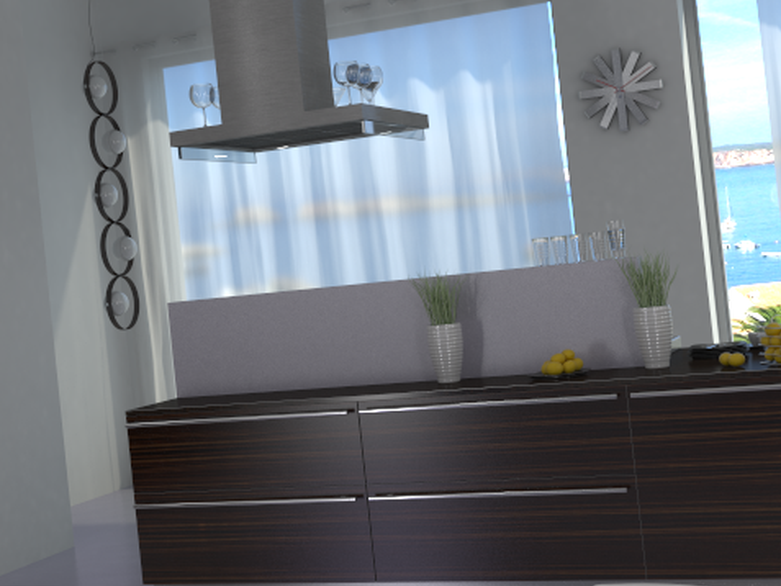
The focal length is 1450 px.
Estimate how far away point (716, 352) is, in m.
6.022
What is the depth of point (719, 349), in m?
6.023
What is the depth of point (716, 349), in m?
6.023
